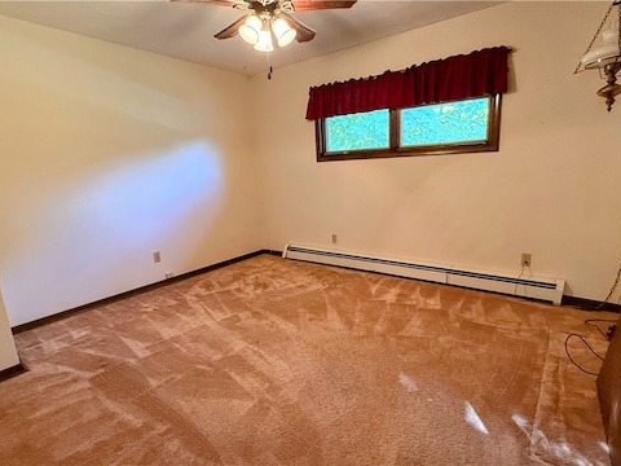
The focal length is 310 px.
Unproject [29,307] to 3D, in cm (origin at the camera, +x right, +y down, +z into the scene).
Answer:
(-225, 60, 264)

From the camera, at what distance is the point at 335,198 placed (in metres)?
3.68

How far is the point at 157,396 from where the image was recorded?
173 cm

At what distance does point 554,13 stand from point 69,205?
4.11 metres

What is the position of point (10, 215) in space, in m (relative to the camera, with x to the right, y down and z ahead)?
(-2.28, -0.13, 2.52)

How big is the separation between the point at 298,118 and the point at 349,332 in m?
2.63

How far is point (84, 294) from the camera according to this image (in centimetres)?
294

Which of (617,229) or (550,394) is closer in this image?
(550,394)

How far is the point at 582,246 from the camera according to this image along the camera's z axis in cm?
232

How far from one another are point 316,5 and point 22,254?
285cm

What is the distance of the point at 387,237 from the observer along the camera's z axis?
3357mm

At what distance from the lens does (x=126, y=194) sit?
10.3ft

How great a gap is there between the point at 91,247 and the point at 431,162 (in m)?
3.24

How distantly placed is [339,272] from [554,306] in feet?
6.46

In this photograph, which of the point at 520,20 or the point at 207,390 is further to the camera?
the point at 520,20

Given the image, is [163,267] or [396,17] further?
[163,267]

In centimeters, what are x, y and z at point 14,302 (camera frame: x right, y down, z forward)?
(-230, 54, 257)

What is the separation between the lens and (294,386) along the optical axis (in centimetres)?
173

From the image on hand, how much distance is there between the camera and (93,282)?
2.99 meters

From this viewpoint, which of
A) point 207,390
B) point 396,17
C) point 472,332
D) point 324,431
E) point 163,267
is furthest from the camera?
point 163,267

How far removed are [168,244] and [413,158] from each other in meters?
2.73

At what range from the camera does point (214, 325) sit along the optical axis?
8.10 feet

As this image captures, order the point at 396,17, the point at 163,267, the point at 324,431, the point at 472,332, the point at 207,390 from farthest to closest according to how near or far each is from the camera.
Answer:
the point at 163,267
the point at 396,17
the point at 472,332
the point at 207,390
the point at 324,431
